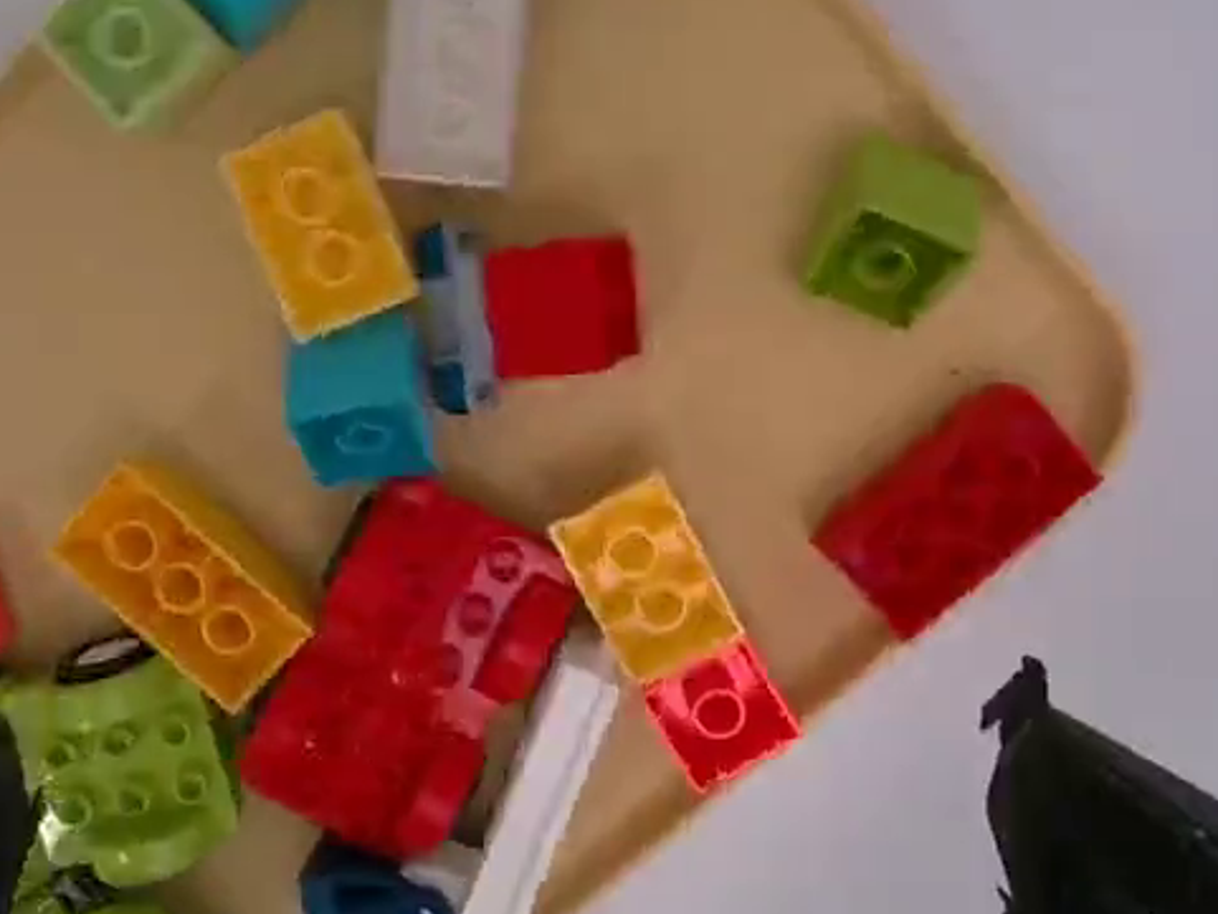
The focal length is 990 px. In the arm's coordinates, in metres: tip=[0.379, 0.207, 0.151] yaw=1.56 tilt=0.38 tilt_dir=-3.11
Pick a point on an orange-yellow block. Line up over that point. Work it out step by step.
Orange-yellow block: at (649, 581)
Where the gripper would land: (519, 478)
Error right in the image ≈ 0.033 m
Error up in the image ≈ -0.023 m
Image right, in the arm's axes = (cos(yaw), sin(yaw)) = (cos(1.56), sin(1.56)) = (0.011, 1.000)
Image up, in the arm's axes = (-sin(yaw), cos(yaw)) = (-1.000, 0.011)
Move = error right · image right + error up · image up = 0.033 · (0.011, 1.000) + (-0.023) · (-1.000, 0.011) = (0.023, 0.033) m
Target = tip + move = (0.379, 0.207) + (0.023, 0.033) = (0.402, 0.240) m
Distance to move = √(0.023² + 0.033²) = 0.040 m
Lined up before the move (within 0.02 m)? 0.040 ≥ 0.02, so no
